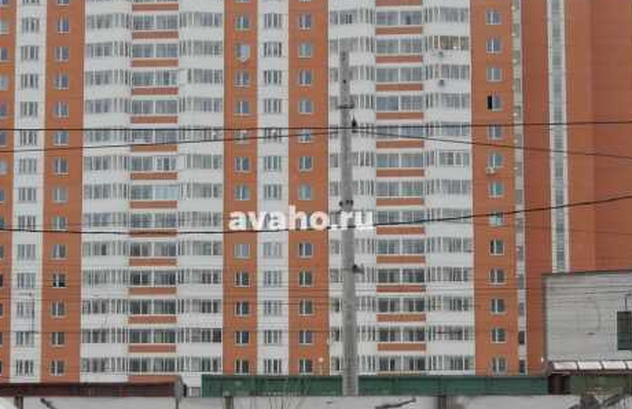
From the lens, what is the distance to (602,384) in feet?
130

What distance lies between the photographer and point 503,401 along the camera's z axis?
36.7 metres

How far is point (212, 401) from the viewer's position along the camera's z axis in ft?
118

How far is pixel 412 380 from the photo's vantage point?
4947 cm

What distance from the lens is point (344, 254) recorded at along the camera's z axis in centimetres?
3387

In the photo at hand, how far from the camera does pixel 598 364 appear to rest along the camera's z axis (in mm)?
42236

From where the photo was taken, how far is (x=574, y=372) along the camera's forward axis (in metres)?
40.2

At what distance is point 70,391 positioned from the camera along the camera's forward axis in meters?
47.8

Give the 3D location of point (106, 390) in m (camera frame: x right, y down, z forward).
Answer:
(-7.70, 6.84, 48.16)

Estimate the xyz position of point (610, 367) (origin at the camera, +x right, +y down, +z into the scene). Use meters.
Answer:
(9.39, 5.19, 41.96)

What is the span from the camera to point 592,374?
132 ft

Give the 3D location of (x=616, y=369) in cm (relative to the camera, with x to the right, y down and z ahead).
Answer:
(931, 514, 4083)
